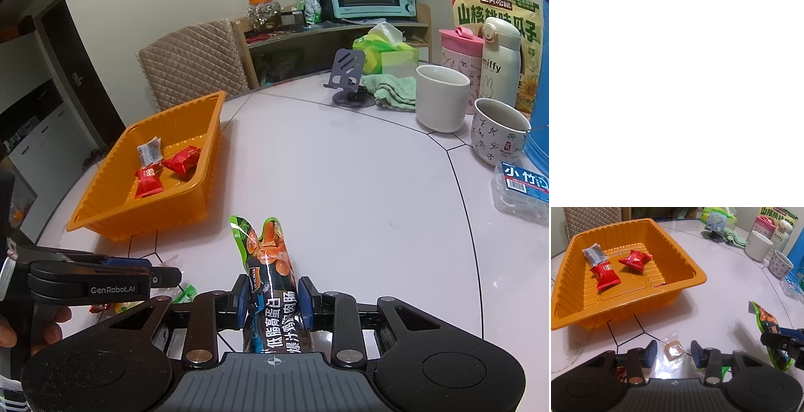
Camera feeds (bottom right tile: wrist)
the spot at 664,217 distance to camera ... 1.089 metres
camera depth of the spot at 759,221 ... 0.338 metres
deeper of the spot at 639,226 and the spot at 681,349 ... the spot at 639,226
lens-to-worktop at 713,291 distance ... 0.253 metres
